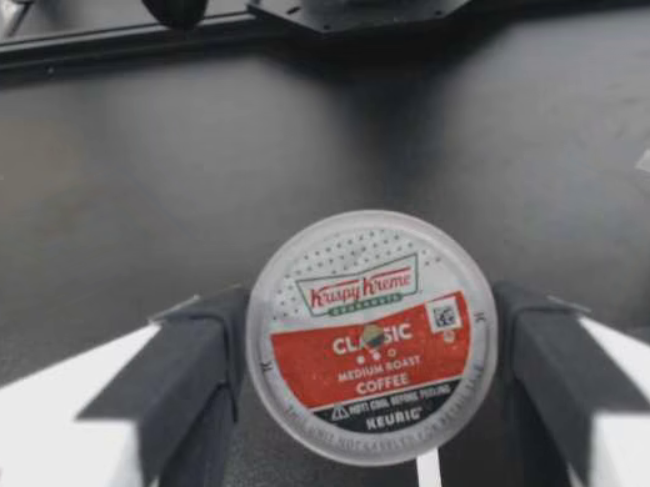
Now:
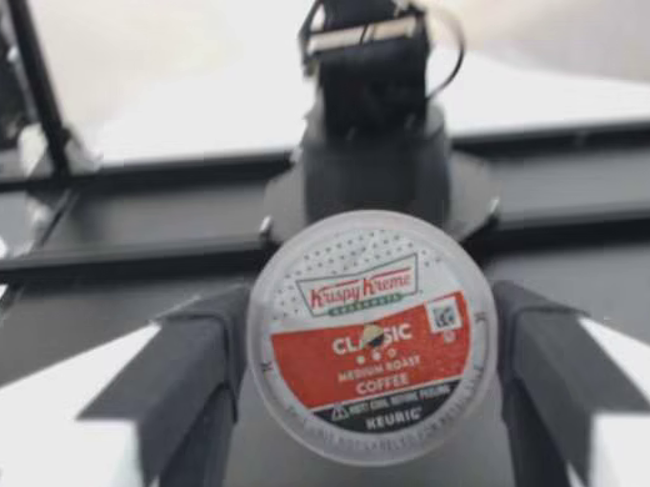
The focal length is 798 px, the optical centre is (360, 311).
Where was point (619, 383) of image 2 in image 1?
on the gripper
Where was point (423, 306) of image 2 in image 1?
moved
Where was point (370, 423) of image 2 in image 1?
moved
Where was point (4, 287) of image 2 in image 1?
out of view
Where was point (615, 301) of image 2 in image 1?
[647, 61]
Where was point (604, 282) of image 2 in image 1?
[635, 42]
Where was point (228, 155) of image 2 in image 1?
out of view
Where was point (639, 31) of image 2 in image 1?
out of view
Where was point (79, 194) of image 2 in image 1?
out of view
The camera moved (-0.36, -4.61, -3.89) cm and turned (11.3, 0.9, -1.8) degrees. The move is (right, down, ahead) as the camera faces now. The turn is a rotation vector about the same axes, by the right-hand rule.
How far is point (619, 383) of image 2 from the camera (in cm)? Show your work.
In image 1: it moves with the camera, so can't triangulate
Depth ≈ 7.8 cm
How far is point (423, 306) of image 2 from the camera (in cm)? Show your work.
In image 1: it moved, so can't triangulate
Depth ≈ 11.9 cm
